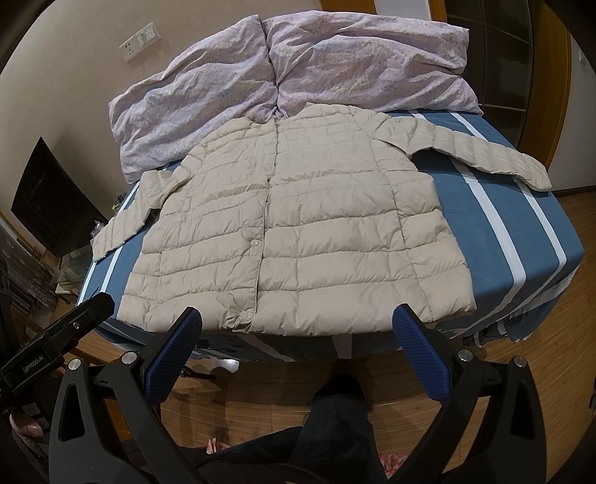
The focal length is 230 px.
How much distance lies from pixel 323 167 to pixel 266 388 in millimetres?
900

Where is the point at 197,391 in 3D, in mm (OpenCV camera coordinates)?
(-486, 724, 866)

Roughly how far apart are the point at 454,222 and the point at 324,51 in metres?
0.489

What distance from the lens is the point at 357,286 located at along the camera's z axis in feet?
0.775

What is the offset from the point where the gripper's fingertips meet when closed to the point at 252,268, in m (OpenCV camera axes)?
(-0.056, -0.005, 0.147)

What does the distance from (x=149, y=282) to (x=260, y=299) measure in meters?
0.224

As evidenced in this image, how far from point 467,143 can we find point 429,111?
0.195 m

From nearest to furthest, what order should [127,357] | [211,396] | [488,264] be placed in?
[127,357]
[488,264]
[211,396]

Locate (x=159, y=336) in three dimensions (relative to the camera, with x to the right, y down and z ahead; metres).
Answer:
(-0.060, 0.040, 0.080)

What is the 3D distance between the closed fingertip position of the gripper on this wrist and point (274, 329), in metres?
0.118

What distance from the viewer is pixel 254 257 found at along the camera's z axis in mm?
287

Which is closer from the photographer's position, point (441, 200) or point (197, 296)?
point (197, 296)

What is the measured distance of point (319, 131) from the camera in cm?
47.5

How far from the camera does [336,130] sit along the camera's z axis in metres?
0.463

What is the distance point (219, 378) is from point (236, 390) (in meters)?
0.108

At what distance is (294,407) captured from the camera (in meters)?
0.759

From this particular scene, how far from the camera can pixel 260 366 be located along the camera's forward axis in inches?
35.33

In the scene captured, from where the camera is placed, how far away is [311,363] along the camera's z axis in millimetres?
867

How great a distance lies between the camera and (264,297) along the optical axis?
0.835ft

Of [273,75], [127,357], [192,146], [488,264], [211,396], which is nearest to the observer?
[127,357]

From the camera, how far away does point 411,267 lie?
0.240 meters

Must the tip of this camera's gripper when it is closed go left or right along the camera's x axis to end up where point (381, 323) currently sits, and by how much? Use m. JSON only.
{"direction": "right", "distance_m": 0.082}

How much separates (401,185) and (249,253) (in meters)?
0.224

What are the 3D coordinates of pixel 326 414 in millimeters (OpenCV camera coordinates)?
(56, 329, 347)

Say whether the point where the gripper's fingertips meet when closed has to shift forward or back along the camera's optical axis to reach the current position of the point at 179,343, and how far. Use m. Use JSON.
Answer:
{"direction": "back", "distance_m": 0.045}

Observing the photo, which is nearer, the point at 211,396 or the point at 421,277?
the point at 421,277
